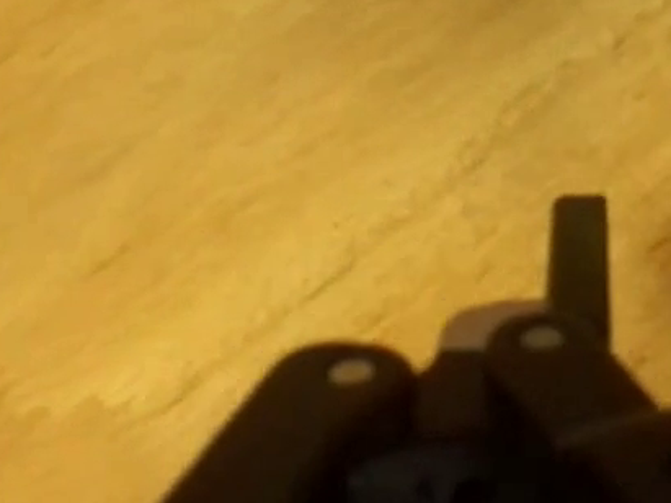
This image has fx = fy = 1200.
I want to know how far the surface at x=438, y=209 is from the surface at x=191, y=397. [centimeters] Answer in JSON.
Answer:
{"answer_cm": 5.9}
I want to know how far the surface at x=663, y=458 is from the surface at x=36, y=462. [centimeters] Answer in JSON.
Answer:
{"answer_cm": 16.7}
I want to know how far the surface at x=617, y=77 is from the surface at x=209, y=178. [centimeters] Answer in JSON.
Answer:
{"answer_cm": 7.2}
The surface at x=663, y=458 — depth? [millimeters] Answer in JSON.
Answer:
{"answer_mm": 94}
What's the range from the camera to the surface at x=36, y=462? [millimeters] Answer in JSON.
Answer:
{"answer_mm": 241}
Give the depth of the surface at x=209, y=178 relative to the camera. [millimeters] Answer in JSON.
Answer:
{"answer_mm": 209}
